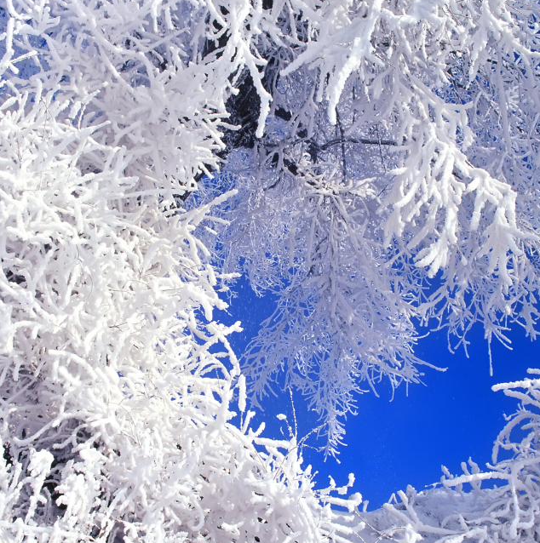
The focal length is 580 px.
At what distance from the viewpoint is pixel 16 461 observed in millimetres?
3133

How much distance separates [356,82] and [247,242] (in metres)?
4.10

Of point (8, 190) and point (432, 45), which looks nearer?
point (8, 190)

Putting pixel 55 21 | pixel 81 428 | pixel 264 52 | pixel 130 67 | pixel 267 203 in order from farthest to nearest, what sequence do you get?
pixel 267 203, pixel 264 52, pixel 130 67, pixel 55 21, pixel 81 428

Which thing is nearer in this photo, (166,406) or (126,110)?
(166,406)

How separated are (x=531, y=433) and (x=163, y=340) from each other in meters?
2.62

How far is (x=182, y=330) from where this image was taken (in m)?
4.46

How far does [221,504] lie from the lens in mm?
3287

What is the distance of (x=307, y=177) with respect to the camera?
26.0ft

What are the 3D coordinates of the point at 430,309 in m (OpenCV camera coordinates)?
(1.72, 0.42, 6.51)

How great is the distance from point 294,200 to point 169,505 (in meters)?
5.93

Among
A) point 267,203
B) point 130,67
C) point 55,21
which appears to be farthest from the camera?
point 267,203

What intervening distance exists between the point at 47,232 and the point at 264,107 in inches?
61.4

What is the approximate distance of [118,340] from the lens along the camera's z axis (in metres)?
3.54

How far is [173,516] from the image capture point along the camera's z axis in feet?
10.3

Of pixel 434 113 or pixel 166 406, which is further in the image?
pixel 434 113

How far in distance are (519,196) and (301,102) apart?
2903 mm

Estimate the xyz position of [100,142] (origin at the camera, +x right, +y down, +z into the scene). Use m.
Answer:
(-1.31, -0.99, 4.45)

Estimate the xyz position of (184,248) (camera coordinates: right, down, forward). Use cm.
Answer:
(-69, -19, 467)

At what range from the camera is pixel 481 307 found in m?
7.59

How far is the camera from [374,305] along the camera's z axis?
29.0 feet

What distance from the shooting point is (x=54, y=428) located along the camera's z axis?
3.60 metres

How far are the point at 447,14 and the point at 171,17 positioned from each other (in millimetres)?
2460
